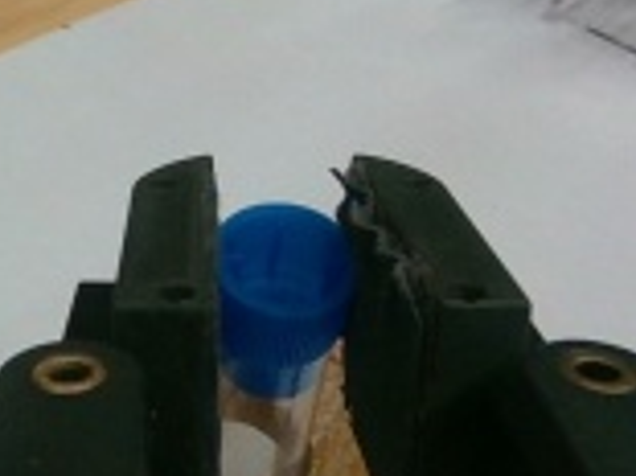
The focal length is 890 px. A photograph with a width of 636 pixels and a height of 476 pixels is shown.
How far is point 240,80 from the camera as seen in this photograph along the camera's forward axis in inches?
13.04

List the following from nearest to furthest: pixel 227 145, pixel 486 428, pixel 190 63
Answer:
1. pixel 486 428
2. pixel 227 145
3. pixel 190 63

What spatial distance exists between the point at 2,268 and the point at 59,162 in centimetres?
4.9

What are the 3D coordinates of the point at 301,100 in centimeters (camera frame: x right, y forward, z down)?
(-0.7, 32.9, -5.1)

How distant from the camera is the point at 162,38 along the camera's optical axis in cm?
34.2

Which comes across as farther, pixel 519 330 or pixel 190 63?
pixel 190 63

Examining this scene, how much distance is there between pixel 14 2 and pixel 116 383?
13.99 inches

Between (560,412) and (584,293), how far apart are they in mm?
224

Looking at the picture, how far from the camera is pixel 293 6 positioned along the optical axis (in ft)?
1.232

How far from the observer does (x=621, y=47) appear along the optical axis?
39.1cm

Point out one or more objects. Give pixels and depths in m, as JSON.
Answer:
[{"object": "blue-capped tube", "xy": [281, 276], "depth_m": 0.089}]

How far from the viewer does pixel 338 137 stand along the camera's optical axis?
12.48 inches

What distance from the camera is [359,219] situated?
0.293 ft

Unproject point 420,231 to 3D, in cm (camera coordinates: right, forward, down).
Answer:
(0.9, 8.5, -0.1)

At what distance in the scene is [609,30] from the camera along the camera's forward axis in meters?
0.390

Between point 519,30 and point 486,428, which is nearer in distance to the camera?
point 486,428

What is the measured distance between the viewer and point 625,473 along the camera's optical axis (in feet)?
0.201

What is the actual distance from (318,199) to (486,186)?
5.9 cm
